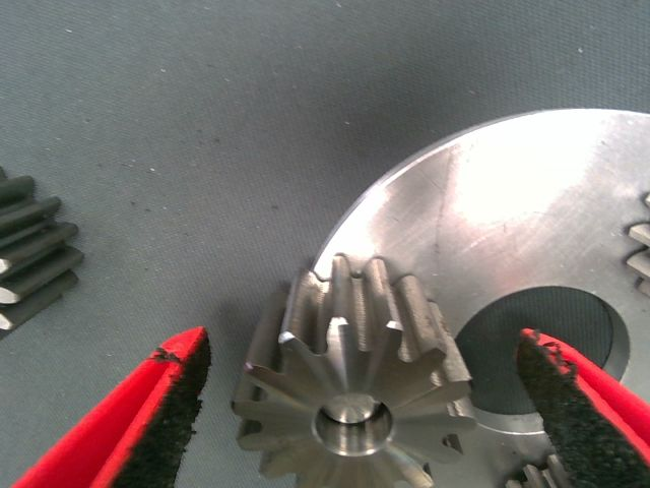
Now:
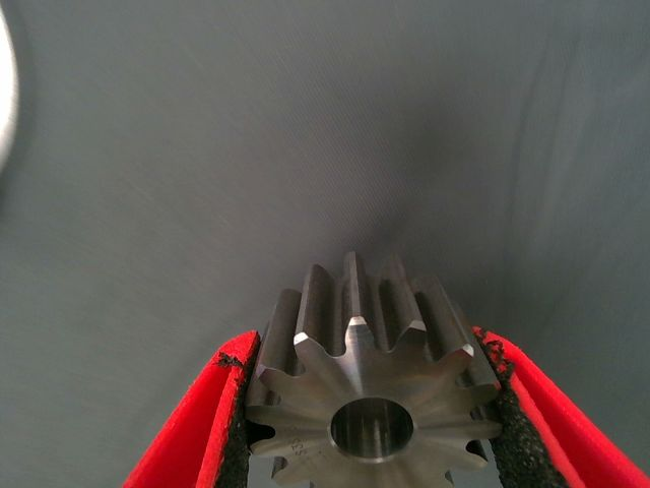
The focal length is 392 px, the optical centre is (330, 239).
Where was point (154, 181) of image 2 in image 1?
out of view
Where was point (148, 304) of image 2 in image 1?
out of view
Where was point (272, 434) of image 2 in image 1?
on the gripper
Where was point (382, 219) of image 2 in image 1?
out of view
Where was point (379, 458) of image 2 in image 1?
moved
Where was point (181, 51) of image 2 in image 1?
out of view
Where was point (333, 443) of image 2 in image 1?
moved
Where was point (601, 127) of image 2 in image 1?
out of view
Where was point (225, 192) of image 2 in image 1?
out of view
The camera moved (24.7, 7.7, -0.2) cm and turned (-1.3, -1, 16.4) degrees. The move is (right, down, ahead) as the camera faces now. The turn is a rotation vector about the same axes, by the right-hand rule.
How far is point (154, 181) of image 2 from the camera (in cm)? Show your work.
Same point in image 1: out of view, so can't triangulate
Depth ≈ 14.8 cm
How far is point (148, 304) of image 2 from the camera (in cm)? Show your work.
Same point in image 1: out of view, so can't triangulate
Depth ≈ 16.6 cm
